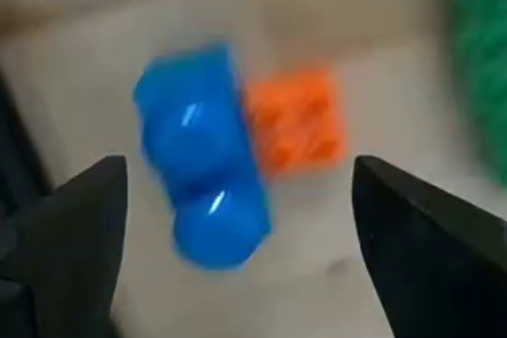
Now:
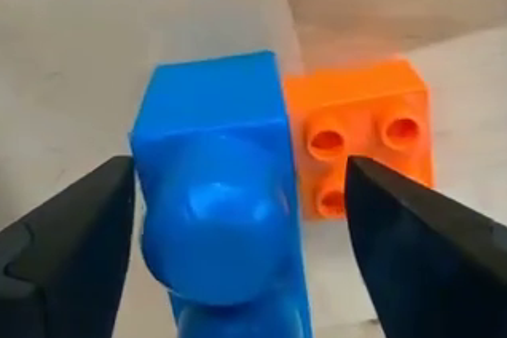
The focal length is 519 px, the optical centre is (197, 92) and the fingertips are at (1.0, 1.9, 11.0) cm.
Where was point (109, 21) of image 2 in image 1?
[140, 36]
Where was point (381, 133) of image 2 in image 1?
[333, 113]
